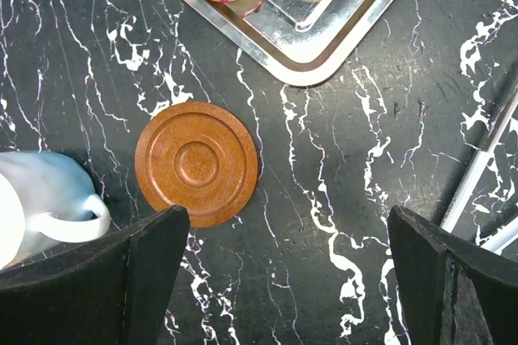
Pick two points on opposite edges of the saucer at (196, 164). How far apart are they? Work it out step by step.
Physical size ≈ 10.8 cm
Edges: (140, 136), (254, 188)
Apparent size = √((254 − 140)² + (188 − 136)²) = 125 px
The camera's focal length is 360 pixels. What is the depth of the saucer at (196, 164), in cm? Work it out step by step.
Depth = focal length × physical size ÷ apparent size = 360 × 10.8 ÷ 125 = 31.1 cm
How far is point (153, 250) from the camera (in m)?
0.118
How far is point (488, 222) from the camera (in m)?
0.309
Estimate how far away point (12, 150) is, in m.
0.336
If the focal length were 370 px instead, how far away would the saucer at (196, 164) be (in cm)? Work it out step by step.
Depth = focal length × physical size ÷ apparent size = 370 × 10.8 ÷ 125 = 32.0 cm
